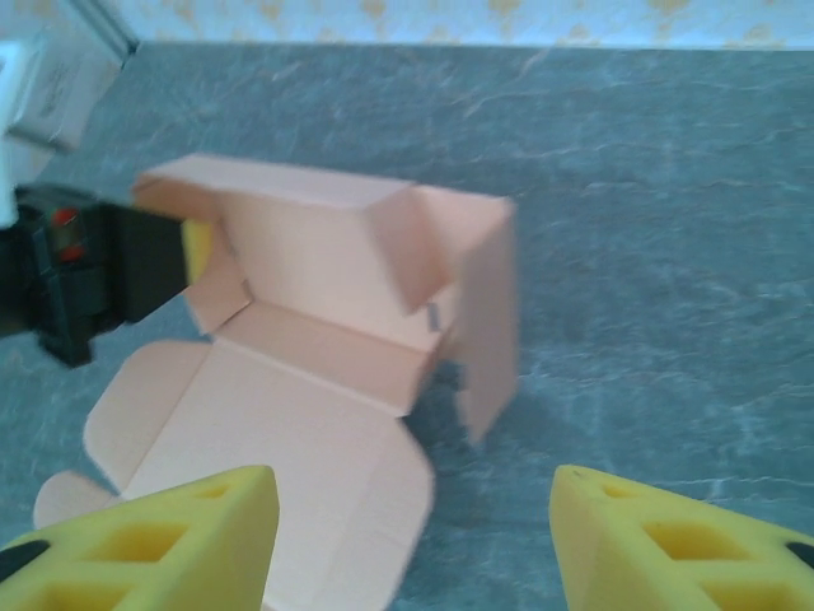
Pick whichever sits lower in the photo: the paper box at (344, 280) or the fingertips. the fingertips
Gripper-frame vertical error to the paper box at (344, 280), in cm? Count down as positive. 2.9
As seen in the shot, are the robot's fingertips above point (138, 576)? yes
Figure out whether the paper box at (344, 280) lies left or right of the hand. left
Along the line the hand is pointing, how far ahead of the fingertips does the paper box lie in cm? 16.4
